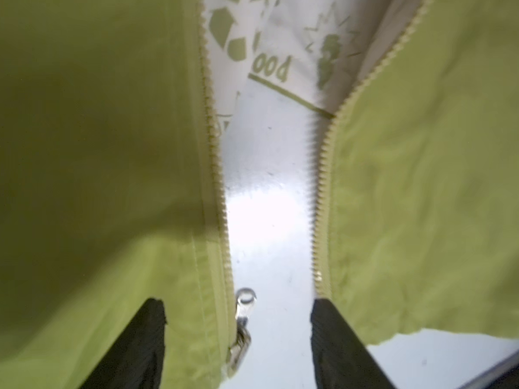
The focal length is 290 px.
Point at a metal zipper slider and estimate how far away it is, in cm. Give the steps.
Location: (246, 297)
Edges: (236, 371), (247, 287)
Apparent span = sqrt((247 - 236)^2 + (371 - 287)^2) = 85 px
Real span ≈ 4.8 cm
Distance = focal length * real span / apparent span = 290 * 4.8 / 85 = 16.4 cm
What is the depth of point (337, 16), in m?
0.137
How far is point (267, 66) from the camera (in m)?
0.133
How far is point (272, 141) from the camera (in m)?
0.143
